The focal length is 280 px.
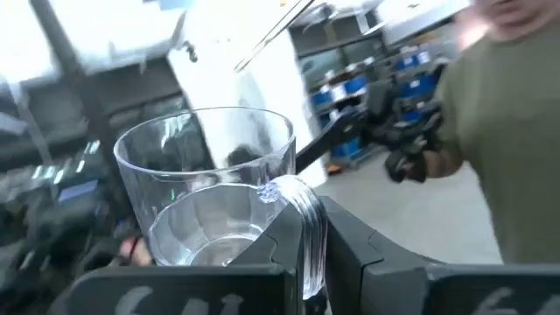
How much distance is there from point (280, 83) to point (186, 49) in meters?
1.57

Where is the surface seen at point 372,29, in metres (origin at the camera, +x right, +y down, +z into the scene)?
(1.515, -2.217, 4.771)

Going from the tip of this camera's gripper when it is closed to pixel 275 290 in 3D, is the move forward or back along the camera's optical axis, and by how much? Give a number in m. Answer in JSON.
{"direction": "back", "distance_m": 0.074}

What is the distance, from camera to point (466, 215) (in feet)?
8.14

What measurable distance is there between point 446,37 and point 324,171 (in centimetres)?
288.5

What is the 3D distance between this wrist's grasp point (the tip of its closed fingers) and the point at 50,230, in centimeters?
39.2

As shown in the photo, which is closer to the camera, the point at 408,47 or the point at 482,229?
the point at 482,229

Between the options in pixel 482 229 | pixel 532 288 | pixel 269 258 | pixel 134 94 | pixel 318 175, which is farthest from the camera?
pixel 318 175

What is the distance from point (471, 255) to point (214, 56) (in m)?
4.22

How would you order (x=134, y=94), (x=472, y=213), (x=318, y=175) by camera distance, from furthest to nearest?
(x=318, y=175) > (x=134, y=94) > (x=472, y=213)

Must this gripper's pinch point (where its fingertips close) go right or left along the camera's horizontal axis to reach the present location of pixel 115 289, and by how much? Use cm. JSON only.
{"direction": "left", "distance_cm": 3.1}

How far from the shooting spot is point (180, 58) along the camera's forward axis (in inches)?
176.02

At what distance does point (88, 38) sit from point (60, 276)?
4.11 metres

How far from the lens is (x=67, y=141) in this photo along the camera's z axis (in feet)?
11.70

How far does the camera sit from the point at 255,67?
15.273ft

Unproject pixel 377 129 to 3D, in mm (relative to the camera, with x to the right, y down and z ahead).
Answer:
(197, -63, 588)

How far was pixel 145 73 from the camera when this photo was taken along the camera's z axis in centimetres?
436.4

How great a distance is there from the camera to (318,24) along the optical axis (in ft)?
15.43

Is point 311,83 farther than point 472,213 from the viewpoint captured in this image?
Yes

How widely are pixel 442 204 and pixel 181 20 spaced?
12.860 ft

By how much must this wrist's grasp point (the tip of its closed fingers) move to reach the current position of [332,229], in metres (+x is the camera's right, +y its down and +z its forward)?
(0.004, 0.000, -0.030)

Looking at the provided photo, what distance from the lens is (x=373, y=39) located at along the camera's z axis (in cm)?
480.2

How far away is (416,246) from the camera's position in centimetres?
233.8

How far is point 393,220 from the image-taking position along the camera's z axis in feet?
9.42

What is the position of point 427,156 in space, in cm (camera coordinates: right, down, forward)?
(28.4, -0.8, 55.4)

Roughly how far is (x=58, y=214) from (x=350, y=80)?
4787 mm
